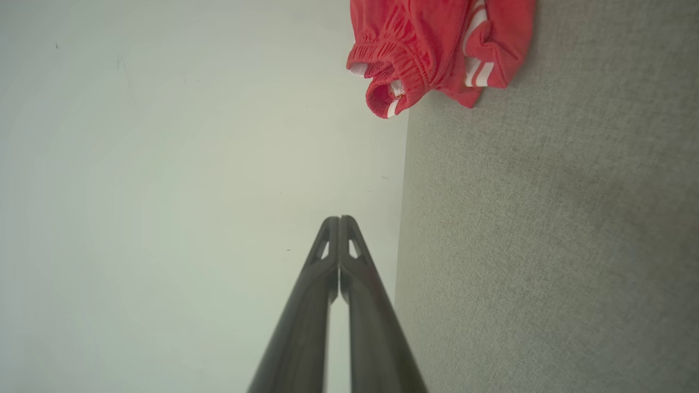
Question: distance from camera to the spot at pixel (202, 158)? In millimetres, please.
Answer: About 552 millimetres.

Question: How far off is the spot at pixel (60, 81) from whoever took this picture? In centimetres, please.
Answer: The camera is 44.8 centimetres from the spot at pixel (60, 81).

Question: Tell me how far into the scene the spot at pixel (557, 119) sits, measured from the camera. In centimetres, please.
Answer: I'd estimate 14.4 centimetres.

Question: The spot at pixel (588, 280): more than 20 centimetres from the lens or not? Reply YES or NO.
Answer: NO

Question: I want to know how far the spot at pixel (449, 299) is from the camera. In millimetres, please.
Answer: 277 millimetres from the camera.

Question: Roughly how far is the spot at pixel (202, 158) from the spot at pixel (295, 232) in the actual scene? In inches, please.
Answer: My estimate is 10.2 inches.

